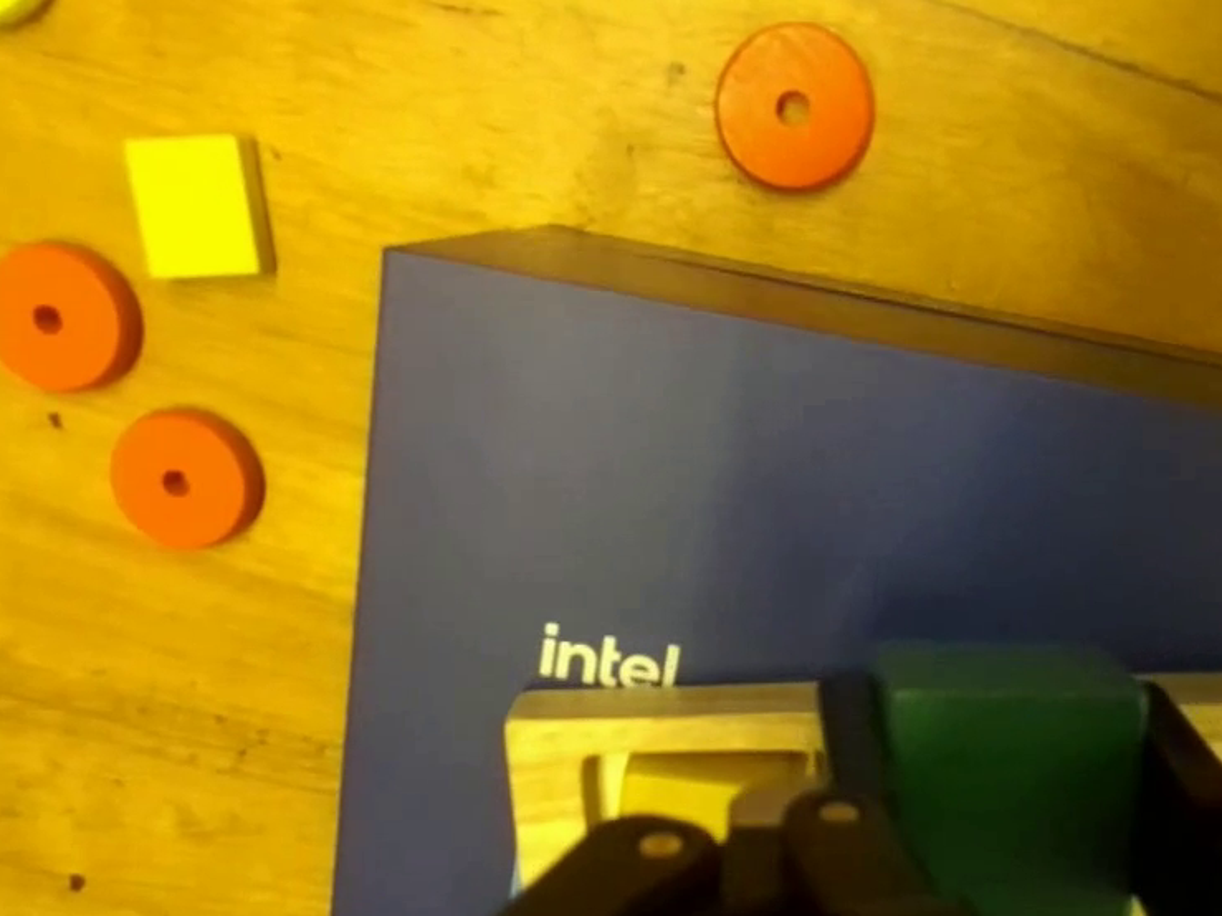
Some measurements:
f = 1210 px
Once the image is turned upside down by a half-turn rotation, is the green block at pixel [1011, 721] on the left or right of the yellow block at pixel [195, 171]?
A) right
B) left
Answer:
B)
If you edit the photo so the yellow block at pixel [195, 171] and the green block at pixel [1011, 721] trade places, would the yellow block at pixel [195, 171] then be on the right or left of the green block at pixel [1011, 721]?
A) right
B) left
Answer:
A)
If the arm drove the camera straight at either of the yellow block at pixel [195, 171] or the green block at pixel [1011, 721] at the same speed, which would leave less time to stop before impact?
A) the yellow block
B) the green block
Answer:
B)
